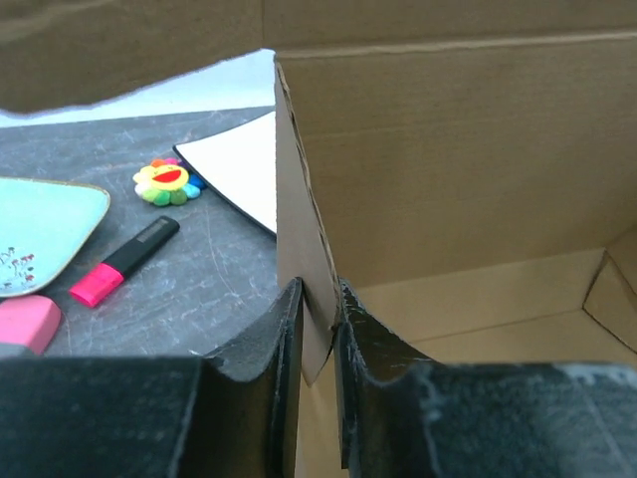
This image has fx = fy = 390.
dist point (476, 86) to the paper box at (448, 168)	0.04 metres
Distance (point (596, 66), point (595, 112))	0.03 metres
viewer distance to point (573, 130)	0.18 metres
